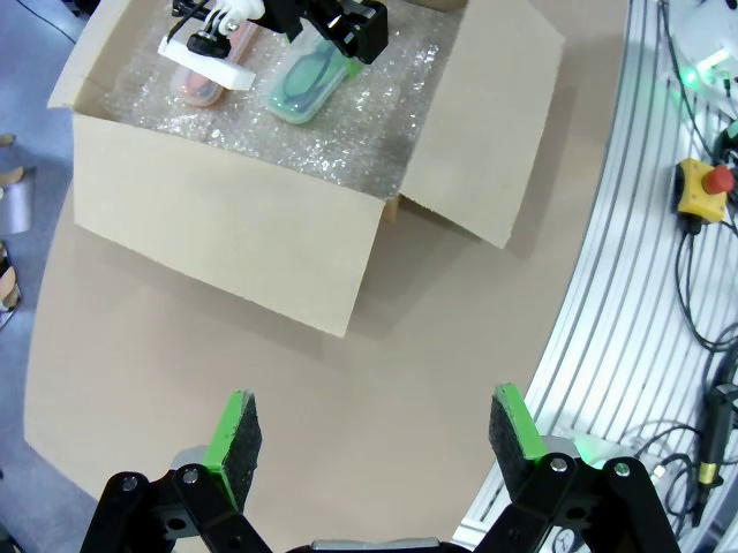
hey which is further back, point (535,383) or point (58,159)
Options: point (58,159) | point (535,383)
point (58,159)
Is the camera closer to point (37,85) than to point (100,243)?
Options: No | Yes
No
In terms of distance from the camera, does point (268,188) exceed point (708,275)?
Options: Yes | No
No
